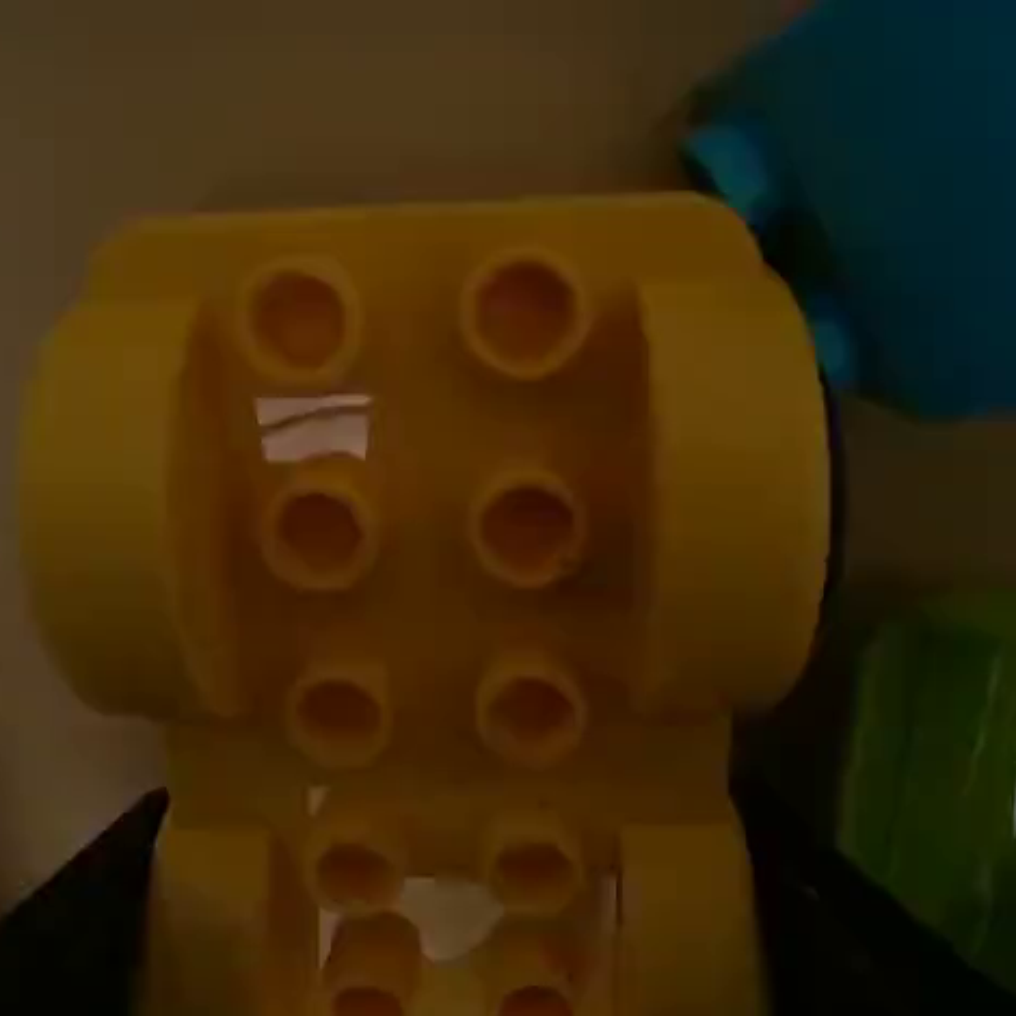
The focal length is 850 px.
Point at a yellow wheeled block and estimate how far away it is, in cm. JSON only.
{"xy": [426, 506], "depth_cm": 6.3}
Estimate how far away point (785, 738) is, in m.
0.098
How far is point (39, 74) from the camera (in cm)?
7.5
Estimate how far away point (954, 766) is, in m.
0.080
